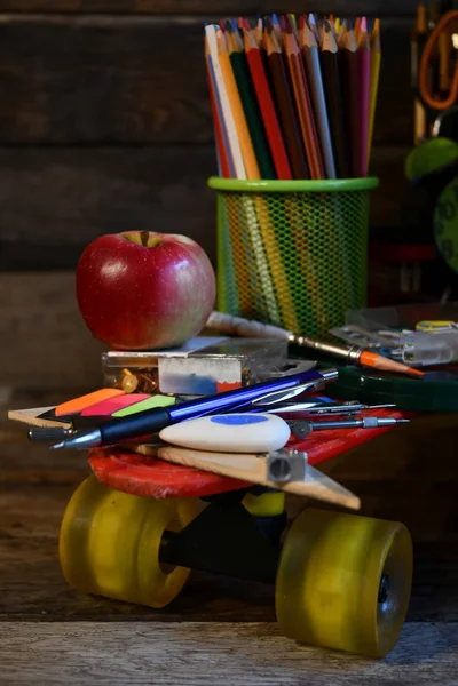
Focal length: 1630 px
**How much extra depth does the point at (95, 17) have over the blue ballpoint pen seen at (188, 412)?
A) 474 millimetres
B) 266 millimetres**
B)

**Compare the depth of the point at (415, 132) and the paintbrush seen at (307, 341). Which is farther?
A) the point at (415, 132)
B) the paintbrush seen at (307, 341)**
A)

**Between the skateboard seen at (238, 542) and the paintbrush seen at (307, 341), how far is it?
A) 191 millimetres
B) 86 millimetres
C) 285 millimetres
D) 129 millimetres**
D)

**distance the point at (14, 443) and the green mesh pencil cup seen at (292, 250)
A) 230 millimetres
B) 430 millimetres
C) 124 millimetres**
A)

